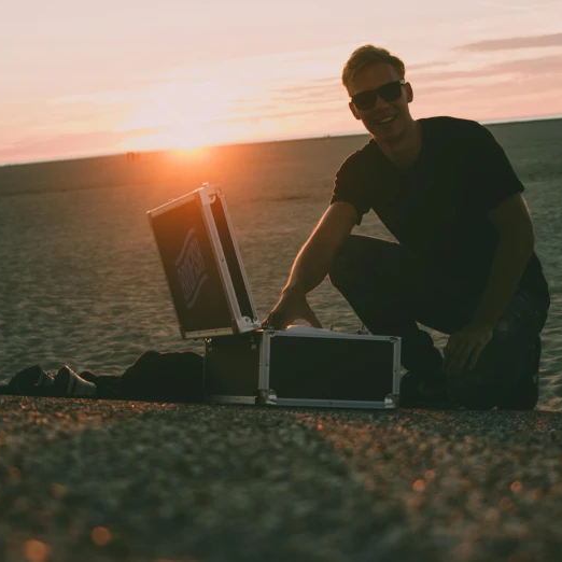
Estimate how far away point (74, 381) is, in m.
4.344
